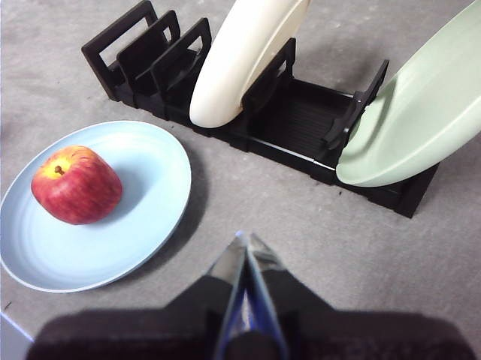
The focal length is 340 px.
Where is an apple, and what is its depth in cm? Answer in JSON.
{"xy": [76, 185], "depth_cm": 29.9}
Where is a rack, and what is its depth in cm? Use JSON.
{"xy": [293, 124], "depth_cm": 39.1}
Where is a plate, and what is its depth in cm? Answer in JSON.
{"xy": [113, 233], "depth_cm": 33.6}
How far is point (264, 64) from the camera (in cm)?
31.0
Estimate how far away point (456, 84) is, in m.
0.282
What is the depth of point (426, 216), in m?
0.310
